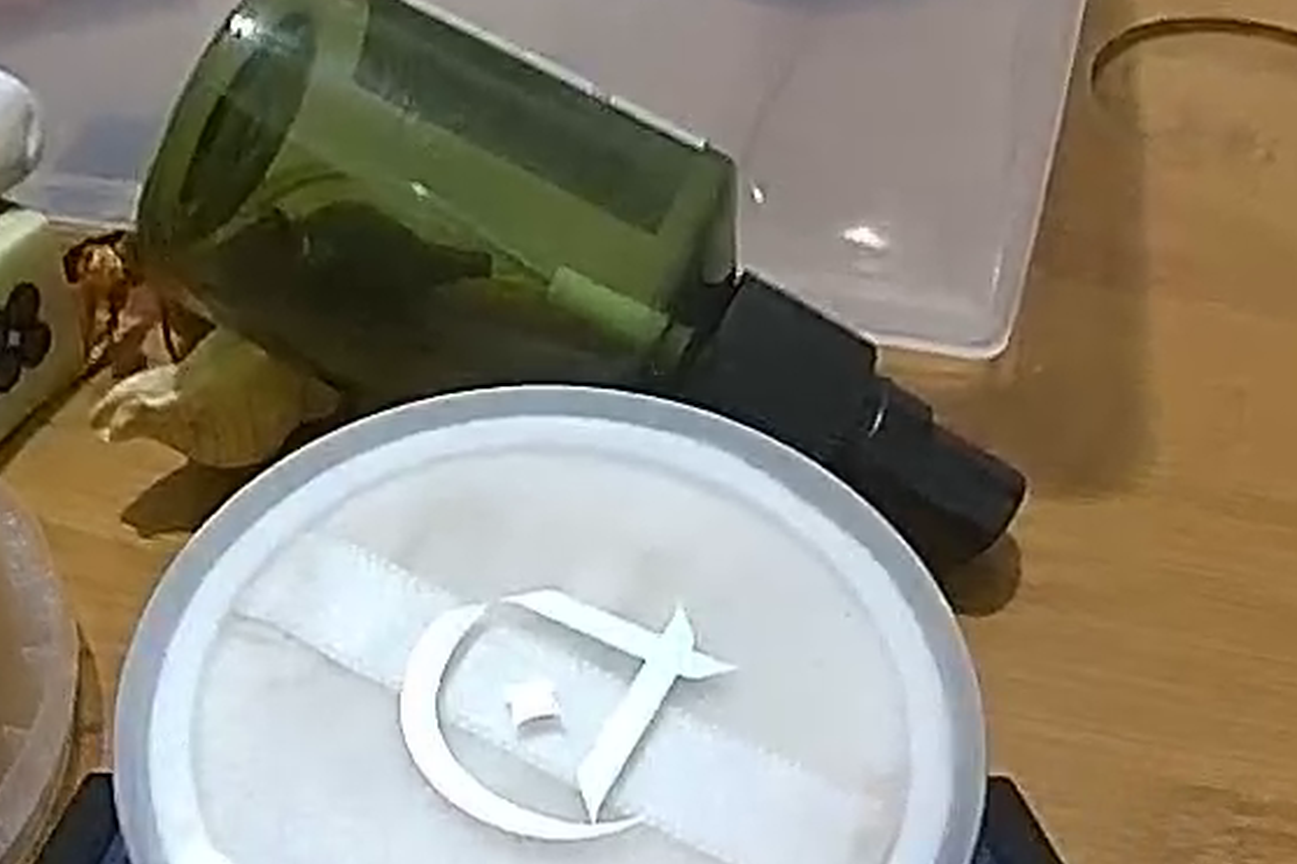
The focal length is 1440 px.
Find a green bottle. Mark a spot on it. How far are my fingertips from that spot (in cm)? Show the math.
Where the fingertips would meet: pixel (546, 848), depth ≈ 12.9 cm
Green bottle: pixel (399, 201), depth ≈ 13.4 cm
Ahead = object depth − fingertip depth = 13.4 − 12.9 = 0.5 cm
Right of the fingertips ≈ -1.4 cm
Down from the fingertips ≈ -6.0 cm
Distance = √(ahead² + right² + down²) = √(0.5² + (-1.4)² + (-6.0)²) = 6.2 cm
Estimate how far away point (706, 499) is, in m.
0.115
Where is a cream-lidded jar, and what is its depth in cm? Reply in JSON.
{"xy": [555, 748], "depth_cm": 10.0}
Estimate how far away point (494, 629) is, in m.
0.107
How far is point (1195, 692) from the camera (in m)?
0.139
